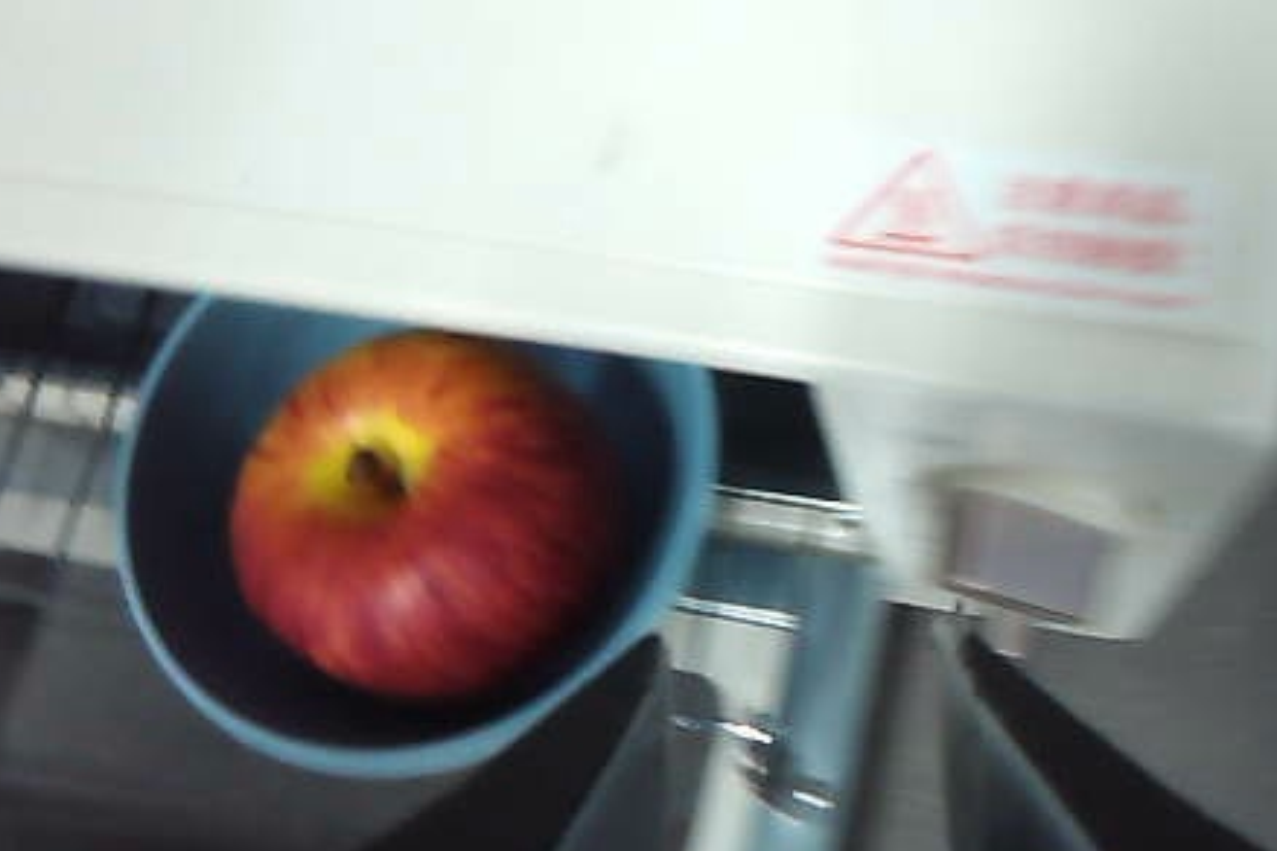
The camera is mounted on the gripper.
(1) Suppose the blue bowl at 225,365 moved straight down the image without any sideways drift. Would it end up in the right half of the frame?
Solution: No
(2) To centre the apple, which direction would be productive to pan, right or left?
Solution: Left
